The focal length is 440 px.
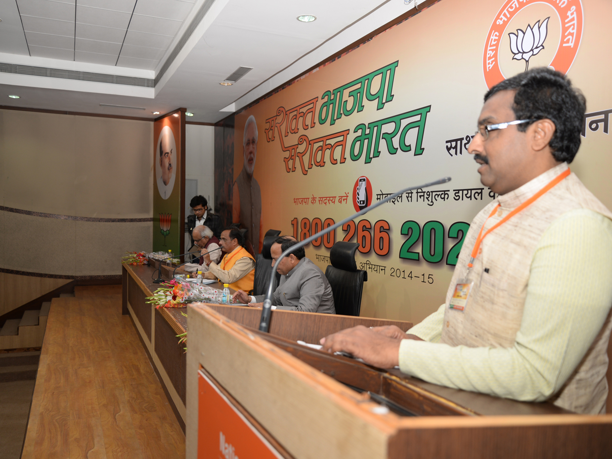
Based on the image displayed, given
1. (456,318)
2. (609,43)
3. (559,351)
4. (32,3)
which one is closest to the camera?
(559,351)

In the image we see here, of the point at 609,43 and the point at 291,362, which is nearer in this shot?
the point at 291,362

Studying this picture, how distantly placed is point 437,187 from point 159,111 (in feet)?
17.2

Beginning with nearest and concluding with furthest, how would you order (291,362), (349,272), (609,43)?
1. (291,362)
2. (609,43)
3. (349,272)

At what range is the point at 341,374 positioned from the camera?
941mm

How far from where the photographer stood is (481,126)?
112 cm

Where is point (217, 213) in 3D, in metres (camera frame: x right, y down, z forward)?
(-1.39, -0.25, 6.84)

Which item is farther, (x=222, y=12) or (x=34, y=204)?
(x=34, y=204)

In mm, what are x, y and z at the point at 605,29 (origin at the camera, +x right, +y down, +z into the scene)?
(1189, -795, 1789)

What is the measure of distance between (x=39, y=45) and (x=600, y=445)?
5867 mm

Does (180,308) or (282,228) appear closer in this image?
(180,308)

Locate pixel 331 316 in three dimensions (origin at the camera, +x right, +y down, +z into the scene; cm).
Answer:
(7, 26, 131)

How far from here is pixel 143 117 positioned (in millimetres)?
7169

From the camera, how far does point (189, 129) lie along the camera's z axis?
721 cm

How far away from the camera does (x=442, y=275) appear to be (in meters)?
2.57

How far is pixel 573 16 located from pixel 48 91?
19.0 ft

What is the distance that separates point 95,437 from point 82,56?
4.45 metres

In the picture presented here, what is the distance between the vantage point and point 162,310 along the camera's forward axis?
2.98 metres

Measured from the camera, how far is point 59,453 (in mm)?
2327

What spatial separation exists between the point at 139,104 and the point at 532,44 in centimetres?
543

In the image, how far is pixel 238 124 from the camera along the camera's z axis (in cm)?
595

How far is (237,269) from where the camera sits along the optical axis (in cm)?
414

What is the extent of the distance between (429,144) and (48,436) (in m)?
2.82
